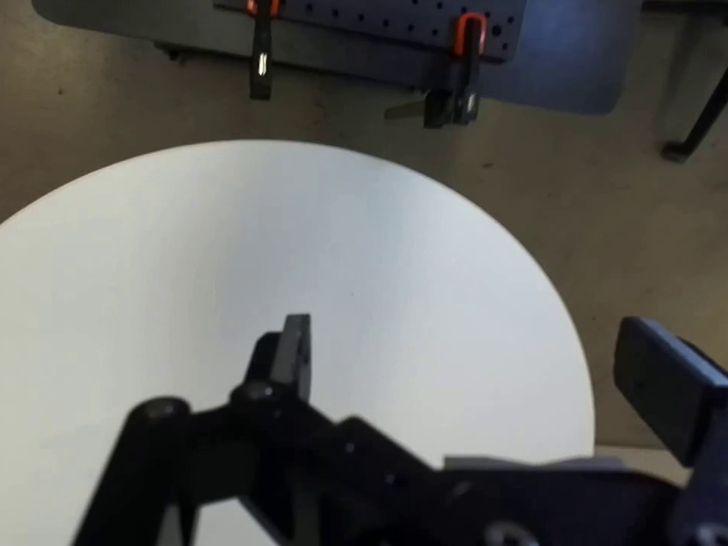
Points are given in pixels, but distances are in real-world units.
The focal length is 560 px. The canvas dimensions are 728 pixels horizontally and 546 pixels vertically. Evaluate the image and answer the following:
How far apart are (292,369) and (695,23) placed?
1862mm

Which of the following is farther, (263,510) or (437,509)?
(263,510)

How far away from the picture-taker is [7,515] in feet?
2.143

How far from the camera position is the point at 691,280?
5.826ft

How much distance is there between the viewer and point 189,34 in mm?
558

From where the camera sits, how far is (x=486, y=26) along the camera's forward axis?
59.3 centimetres

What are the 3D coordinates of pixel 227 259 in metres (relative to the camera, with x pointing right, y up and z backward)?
(-0.160, 0.016, -0.649)

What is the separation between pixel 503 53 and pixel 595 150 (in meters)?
1.137

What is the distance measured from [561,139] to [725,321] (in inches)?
33.56

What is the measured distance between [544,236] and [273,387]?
5.390 feet

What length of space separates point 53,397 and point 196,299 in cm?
20.0

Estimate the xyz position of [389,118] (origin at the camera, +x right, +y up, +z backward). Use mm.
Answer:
(69, 422, -1522)

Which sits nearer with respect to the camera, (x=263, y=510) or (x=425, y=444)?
(x=263, y=510)

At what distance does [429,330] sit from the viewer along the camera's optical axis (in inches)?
28.34

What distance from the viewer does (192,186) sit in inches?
24.56

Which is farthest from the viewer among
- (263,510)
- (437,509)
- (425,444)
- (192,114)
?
(192,114)

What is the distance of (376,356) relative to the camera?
713mm

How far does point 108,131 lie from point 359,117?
0.660m

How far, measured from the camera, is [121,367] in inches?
25.62

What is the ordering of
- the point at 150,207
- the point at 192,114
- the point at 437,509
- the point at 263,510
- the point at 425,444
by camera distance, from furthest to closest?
the point at 192,114, the point at 425,444, the point at 150,207, the point at 263,510, the point at 437,509

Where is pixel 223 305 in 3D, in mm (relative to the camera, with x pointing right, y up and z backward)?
(-168, -38, -659)

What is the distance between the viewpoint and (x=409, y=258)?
69.4cm

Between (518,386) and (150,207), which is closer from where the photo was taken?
(150,207)
